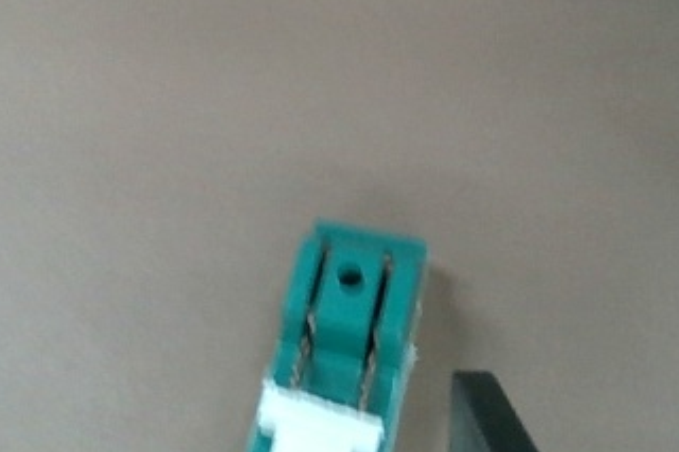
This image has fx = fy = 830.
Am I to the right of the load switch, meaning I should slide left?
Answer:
no
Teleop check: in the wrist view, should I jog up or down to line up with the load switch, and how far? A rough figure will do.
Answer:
down 4 centimeters
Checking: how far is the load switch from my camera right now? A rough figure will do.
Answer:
25 centimeters
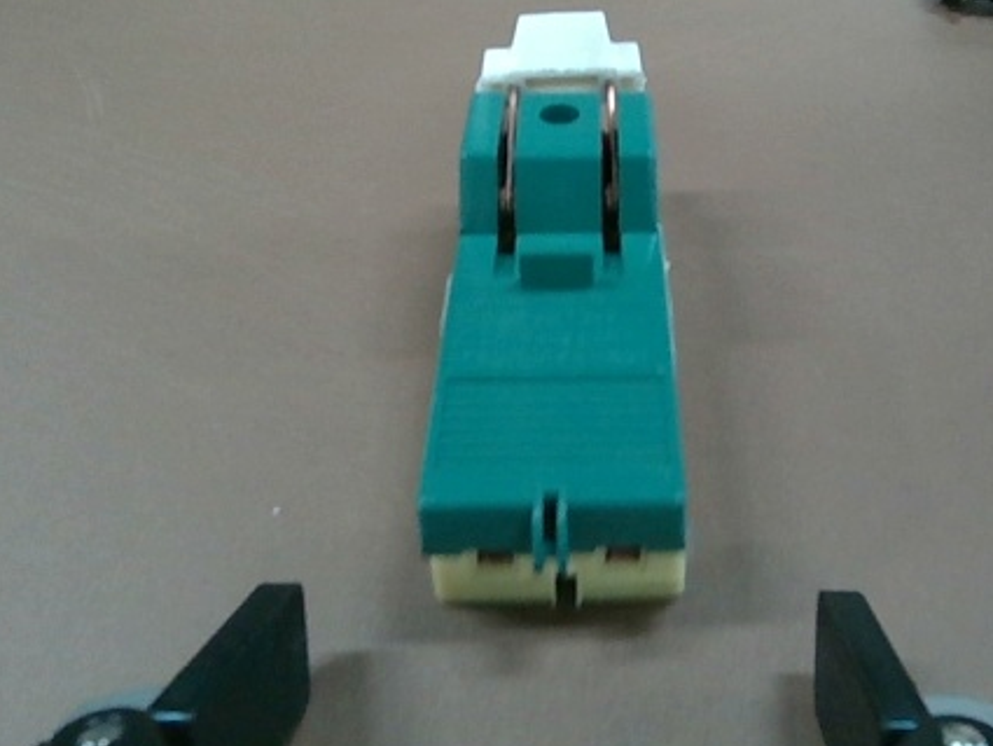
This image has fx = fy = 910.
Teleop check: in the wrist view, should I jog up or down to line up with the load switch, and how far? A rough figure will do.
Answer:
up 5 centimeters
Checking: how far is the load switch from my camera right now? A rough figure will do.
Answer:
16 centimeters
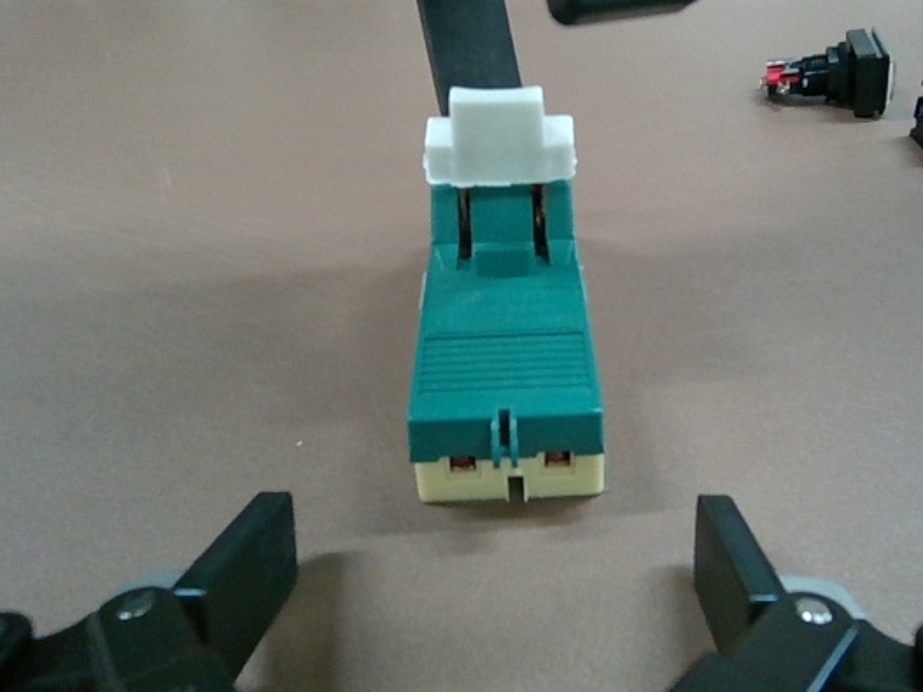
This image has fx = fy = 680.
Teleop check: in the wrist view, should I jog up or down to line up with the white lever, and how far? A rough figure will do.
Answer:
up 10 centimeters
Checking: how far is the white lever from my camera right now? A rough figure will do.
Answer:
18 centimeters
